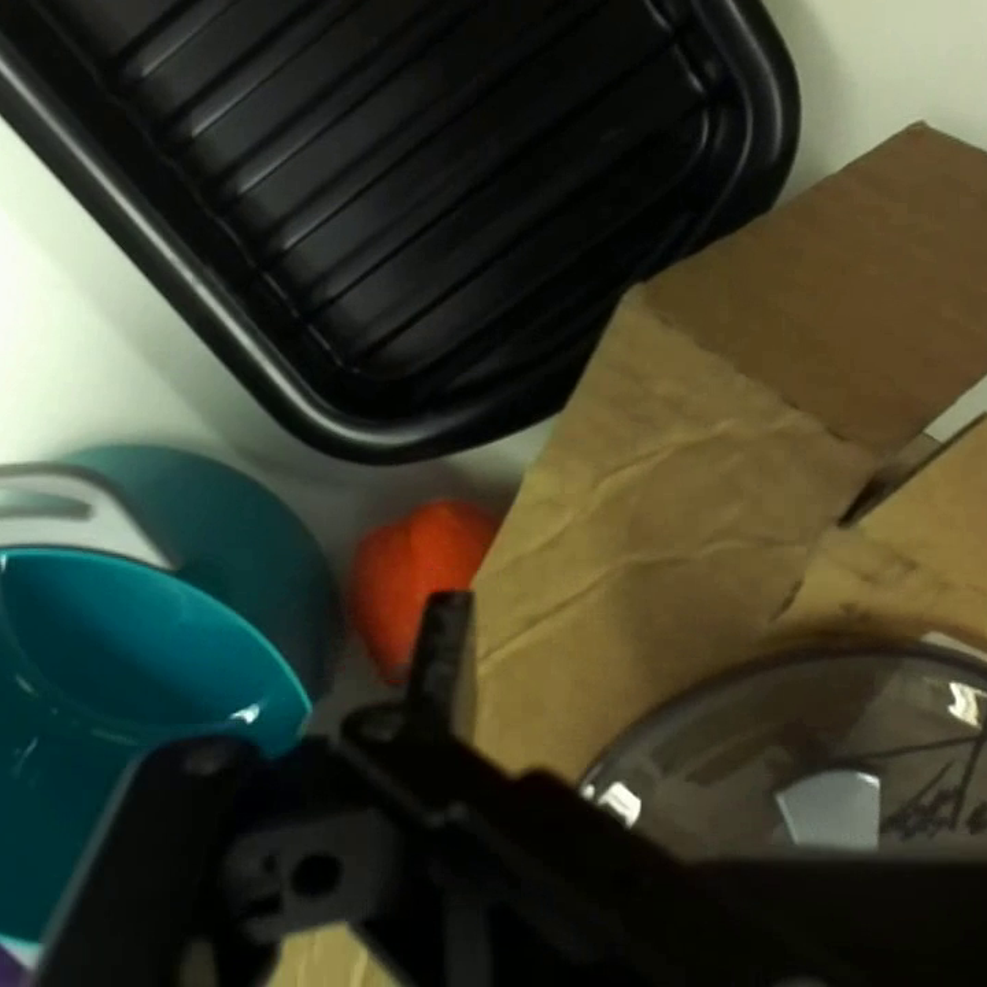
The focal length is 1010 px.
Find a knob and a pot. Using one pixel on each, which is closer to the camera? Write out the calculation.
Knob: at (827, 809), depth: about 19.5 cm
Pot: at (50, 727), depth: about 30.1 cm
Comparison: 19.5 < 30.1
Answer: knob
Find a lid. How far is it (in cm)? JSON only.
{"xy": [831, 747], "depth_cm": 19.3}
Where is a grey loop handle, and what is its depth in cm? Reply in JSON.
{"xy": [115, 527], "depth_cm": 21.1}
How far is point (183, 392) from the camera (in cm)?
28.0
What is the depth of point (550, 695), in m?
0.209
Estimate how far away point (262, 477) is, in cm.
29.1
